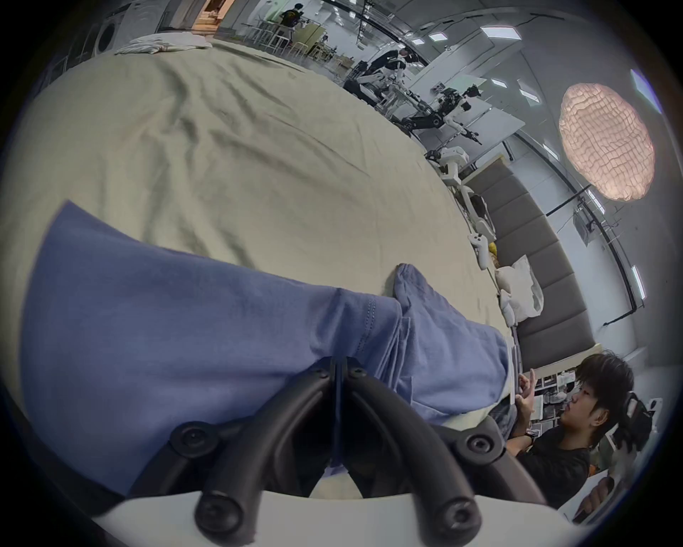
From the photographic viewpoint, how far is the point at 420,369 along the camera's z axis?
0.145 m

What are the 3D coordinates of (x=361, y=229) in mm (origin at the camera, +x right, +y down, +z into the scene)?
(20, -47, 207)

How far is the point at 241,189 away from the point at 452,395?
0.870 ft

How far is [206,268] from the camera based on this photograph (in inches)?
3.69

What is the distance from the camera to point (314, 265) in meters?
0.150

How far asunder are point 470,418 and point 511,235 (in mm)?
941

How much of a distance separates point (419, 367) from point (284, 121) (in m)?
0.322

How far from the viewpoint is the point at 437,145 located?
289.1 cm

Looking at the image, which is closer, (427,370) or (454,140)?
(427,370)

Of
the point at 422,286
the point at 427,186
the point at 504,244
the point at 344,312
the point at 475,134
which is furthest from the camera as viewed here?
the point at 475,134

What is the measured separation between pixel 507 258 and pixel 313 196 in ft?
3.248

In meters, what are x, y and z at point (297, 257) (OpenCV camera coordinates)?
(-0.032, -0.012, 0.143)

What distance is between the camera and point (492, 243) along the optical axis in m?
0.755

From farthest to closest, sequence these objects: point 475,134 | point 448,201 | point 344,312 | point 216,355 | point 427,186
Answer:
point 475,134 > point 448,201 > point 427,186 > point 344,312 > point 216,355

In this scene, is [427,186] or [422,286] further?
[427,186]

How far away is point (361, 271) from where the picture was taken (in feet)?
0.589

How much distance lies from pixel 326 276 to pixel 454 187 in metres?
0.920

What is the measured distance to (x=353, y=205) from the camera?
217 mm

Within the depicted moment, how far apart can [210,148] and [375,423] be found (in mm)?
217

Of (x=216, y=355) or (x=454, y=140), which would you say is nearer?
(x=216, y=355)

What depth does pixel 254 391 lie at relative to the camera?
0.088m

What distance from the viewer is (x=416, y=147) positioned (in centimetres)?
80.7

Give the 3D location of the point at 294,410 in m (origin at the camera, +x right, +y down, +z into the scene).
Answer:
(-0.017, 0.049, 0.061)
